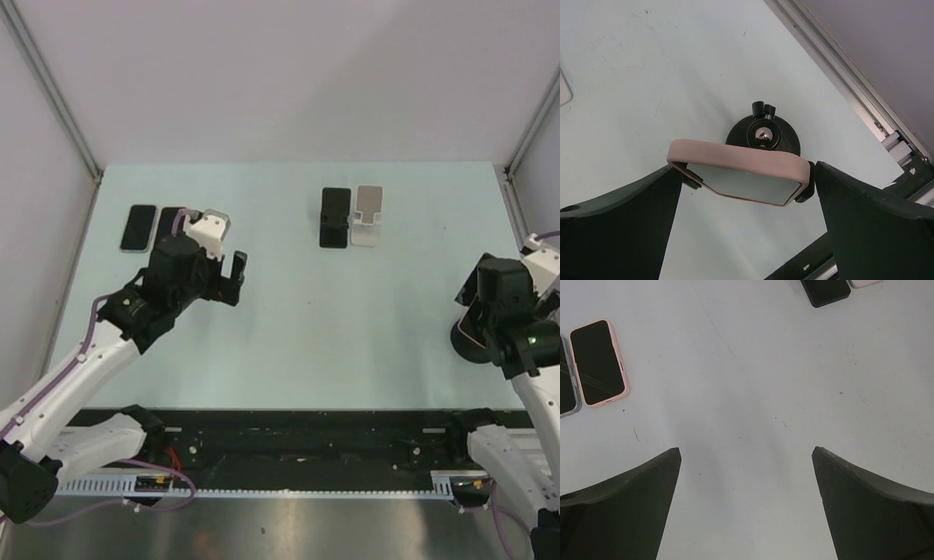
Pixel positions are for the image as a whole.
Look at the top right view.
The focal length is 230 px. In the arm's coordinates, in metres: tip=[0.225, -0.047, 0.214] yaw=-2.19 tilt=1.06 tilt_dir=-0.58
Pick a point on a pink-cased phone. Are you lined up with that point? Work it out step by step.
Pink-cased phone: pixel (735, 163)
Where the gripper would land if lowered vertically: (747, 167)
Error right in the image ≈ -0.004 m
Error up in the image ≈ 0.000 m
Image right, in the arm's axes = (cos(yaw), sin(yaw)) = (cos(-2.19), sin(-2.19)) = (-0.580, -0.814)
Image up, in the arm's axes = (-sin(yaw), cos(yaw)) = (0.814, -0.580)
Move = error right × image right + error up × image up = -0.004 × (-0.580, -0.814) + 0.000 × (0.814, -0.580) = (0.002, 0.003) m
Target = tip + move = (0.225, -0.047) + (0.002, 0.003) = (0.227, -0.044) m
Length of the move = √(0.002² + 0.003²) = 0.004 m
Lined up (within 0.02 m)? 0.004 < 0.02, so yes
